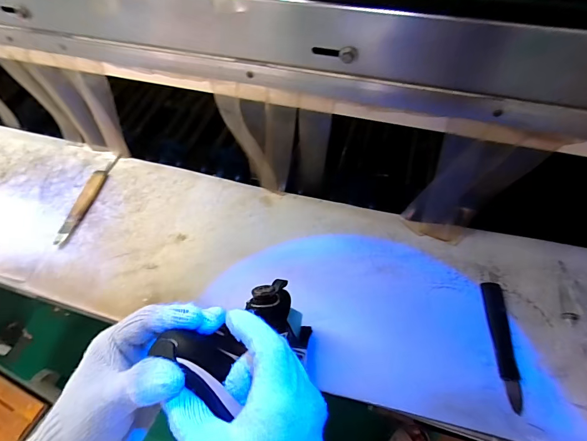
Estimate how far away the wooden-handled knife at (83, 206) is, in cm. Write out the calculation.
Opposite edges: (116, 156), (62, 245)
True size across the line of sight ≈ 19.5 cm
Size in the image = √((116 - 62)² + (245 - 156)²) = 104 px
Focal length ≈ 350 px
Depth = focal length × true size / size in the image = 350 × 19.5 / 104 = 65.6 cm
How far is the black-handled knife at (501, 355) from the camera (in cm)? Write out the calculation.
Opposite edges: (489, 282), (517, 414)
True size across the line of sight ≈ 18.5 cm
Size in the image = √((517 - 489)² + (414 - 282)²) = 135 px
Depth = focal length × true size / size in the image = 350 × 18.5 / 135 = 48.0 cm
